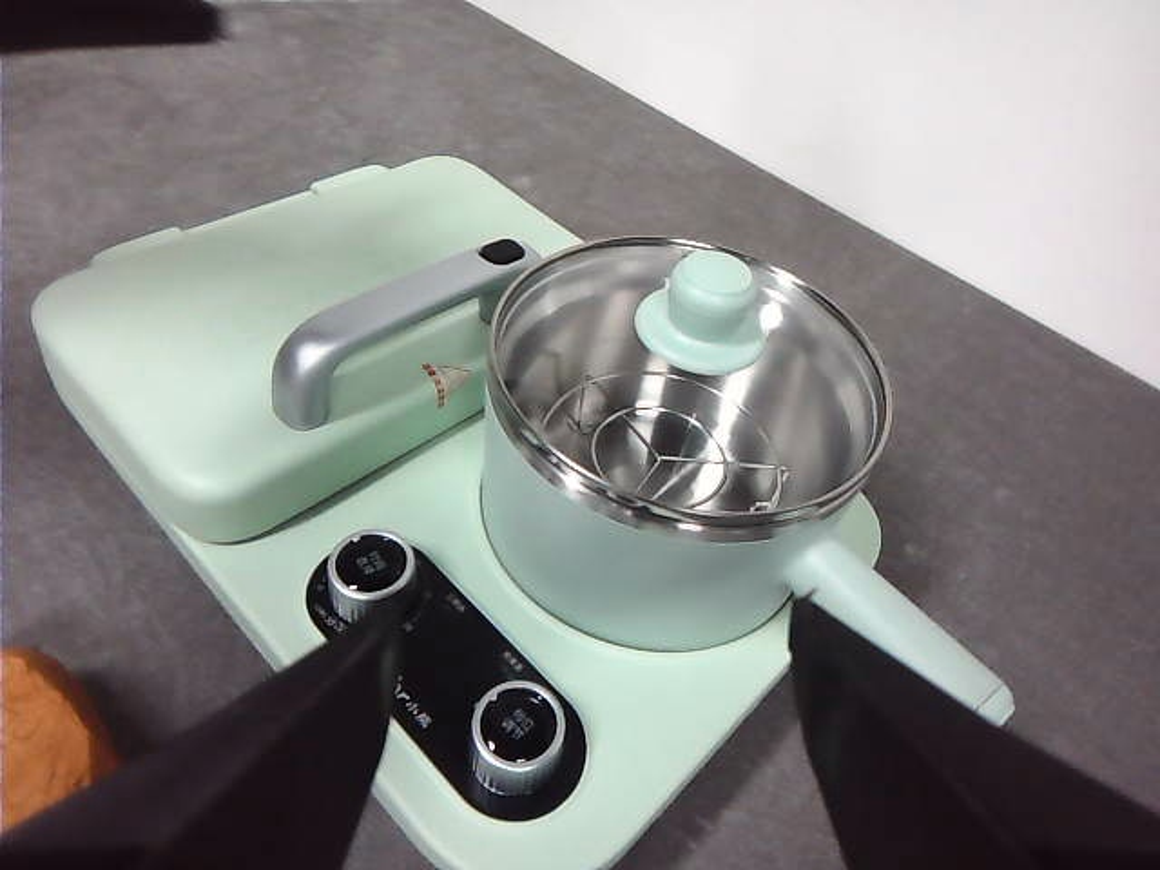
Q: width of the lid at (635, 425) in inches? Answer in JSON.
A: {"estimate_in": 4.2}
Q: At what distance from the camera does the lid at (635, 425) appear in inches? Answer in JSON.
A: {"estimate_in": 15.1}
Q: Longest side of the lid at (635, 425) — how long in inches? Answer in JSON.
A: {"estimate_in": 6.1}
